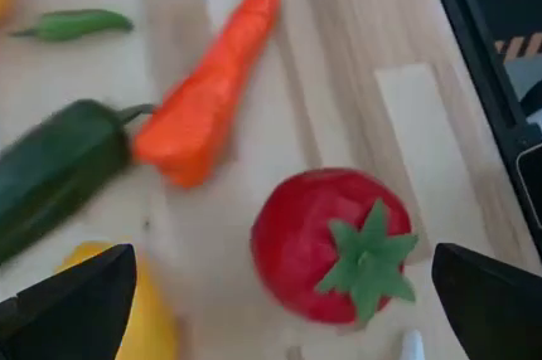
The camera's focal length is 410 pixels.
Q1. Moving the red tomato at x=323, y=195 only sideways to close the gap with the dark green cucumber at x=39, y=181, does it go right or left?
A1. Left

Q2. Once the picture is given a quarter turn to the left, is the red tomato at x=323, y=195 positioned higher or lower than the orange carrot at x=180, y=141?
A2. Higher

Q3. To bring the dark green cucumber at x=39, y=181 into the middle of the view after focusing on the orange carrot at x=180, y=141, should I tell the operator to pan left or right?
A3. Left

